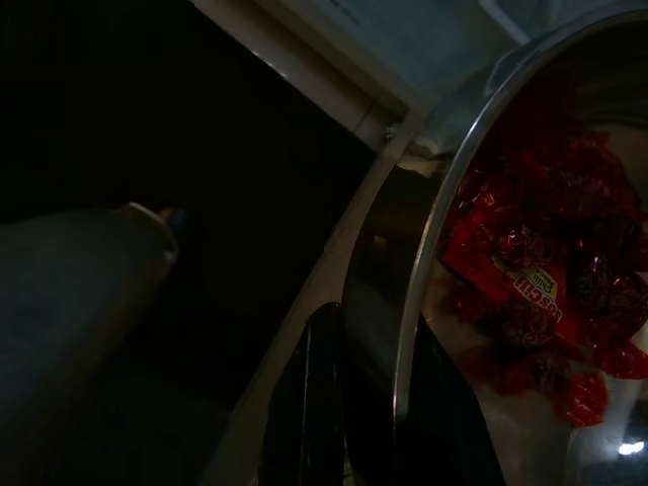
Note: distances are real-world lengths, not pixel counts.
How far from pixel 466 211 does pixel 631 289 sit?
0.244 ft

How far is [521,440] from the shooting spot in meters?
0.151

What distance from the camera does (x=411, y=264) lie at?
66 mm

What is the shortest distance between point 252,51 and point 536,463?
1.998 feet

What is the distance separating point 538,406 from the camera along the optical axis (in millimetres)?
150

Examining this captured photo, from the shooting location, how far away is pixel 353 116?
63.2 cm

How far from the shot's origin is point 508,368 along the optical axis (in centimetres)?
13.8

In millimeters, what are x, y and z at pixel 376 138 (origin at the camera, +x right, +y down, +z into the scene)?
(80, -154, 633)

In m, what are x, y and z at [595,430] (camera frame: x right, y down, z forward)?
(0.106, 0.075, 0.160)

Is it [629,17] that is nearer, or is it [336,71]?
[629,17]

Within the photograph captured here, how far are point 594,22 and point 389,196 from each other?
48 millimetres

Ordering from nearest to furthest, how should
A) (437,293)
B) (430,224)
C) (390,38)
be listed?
(430,224), (437,293), (390,38)

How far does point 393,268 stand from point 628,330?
136 millimetres

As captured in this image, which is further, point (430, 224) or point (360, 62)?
point (360, 62)

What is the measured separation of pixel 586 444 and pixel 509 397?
4.7 cm

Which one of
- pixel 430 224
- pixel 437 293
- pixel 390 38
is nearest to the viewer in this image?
pixel 430 224

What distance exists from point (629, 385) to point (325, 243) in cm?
50.7

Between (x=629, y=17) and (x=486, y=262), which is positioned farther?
(x=486, y=262)

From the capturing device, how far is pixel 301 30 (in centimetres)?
55.1

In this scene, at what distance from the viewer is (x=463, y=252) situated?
0.135 metres

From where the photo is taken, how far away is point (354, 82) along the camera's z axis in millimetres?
583

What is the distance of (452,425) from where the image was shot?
0.201 feet

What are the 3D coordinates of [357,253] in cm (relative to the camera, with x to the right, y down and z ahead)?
(0.7, 0.3, 8.2)
